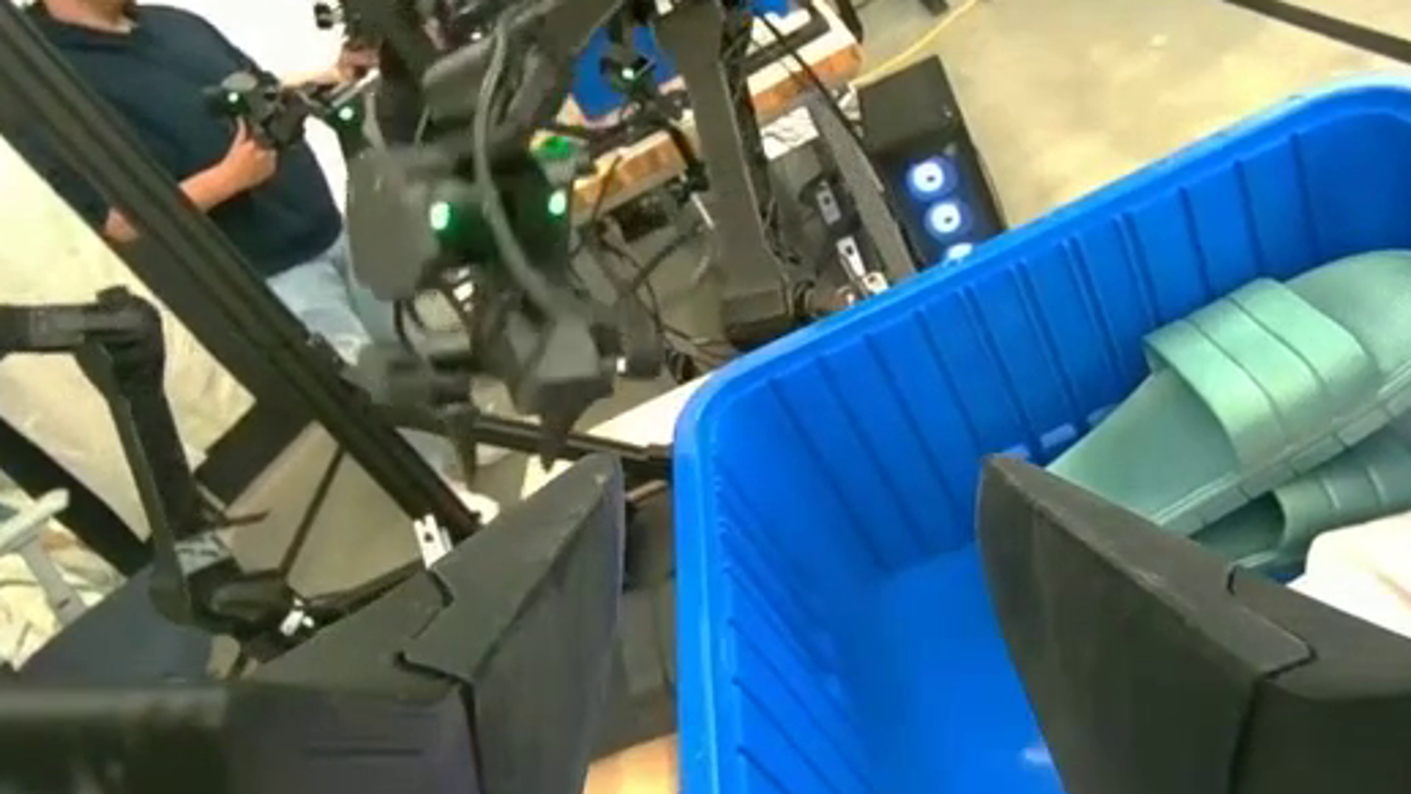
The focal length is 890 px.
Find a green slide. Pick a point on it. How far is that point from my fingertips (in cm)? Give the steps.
Where the fingertips would meet: at (824, 491), depth ≈ 10.9 cm
Green slide: at (1284, 372), depth ≈ 44.0 cm
Ahead = object depth - fingertip depth = 44.0 - 10.9 = 33.1 cm
Right of the fingertips ≈ 26.2 cm
Down from the fingertips ≈ -0.2 cm
Distance = sqrt(ahead^2 + right^2 + down^2) = sqrt(33.1^2 + 26.2^2 + (-0.2)^2) = 42.2 cm
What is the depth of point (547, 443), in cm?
73.8
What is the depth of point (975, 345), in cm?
53.7
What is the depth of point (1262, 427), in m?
0.441
